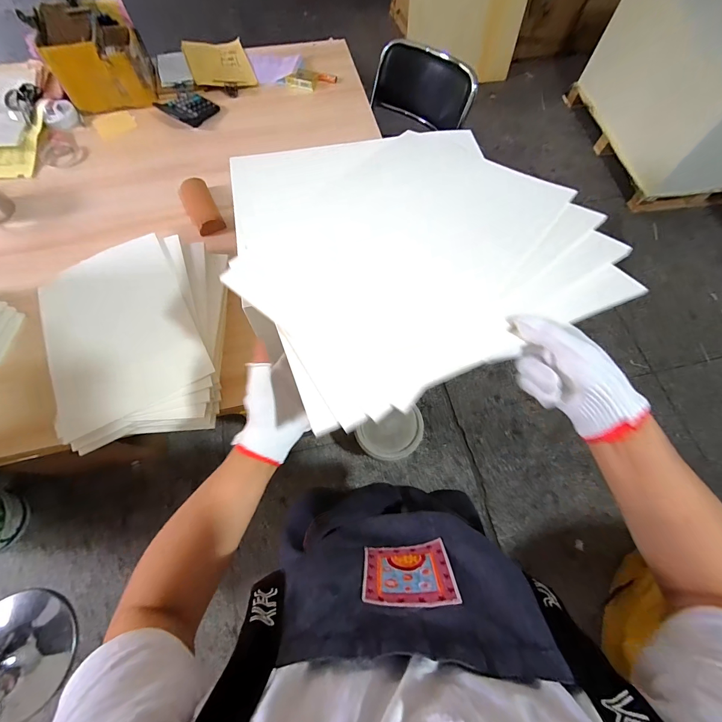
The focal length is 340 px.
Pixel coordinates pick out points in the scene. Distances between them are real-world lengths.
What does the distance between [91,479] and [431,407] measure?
4.658 feet

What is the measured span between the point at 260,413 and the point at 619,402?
0.360 meters

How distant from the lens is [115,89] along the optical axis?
959mm

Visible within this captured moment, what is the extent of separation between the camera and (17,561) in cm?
126.8

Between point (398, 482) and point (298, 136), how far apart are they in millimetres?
1313

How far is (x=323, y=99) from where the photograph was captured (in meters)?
1.054

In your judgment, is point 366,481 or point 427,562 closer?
point 427,562

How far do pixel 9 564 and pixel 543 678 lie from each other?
1846 mm

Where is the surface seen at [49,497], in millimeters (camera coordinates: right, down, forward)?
(-1171, 514, 1270)

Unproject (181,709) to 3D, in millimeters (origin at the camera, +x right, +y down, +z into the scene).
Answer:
(-113, 219, 212)

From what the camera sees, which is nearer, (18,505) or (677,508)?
(677,508)

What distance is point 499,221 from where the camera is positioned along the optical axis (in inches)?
17.18

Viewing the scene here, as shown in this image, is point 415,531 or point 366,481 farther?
point 366,481

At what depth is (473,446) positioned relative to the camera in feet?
4.949

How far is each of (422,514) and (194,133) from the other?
1.166 m

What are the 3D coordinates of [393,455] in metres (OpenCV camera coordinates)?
(0.122, 0.357, 1.282)

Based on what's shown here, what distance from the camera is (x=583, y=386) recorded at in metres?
0.318

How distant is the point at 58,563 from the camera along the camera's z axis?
1.278 metres

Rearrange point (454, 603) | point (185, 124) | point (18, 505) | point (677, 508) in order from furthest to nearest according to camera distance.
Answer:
point (18, 505) > point (185, 124) > point (677, 508) > point (454, 603)

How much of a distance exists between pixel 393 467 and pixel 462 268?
3.931ft

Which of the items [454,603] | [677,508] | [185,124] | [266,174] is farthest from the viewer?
[185,124]

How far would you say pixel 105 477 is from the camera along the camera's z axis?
1349 mm

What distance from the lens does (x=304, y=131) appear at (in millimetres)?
1028
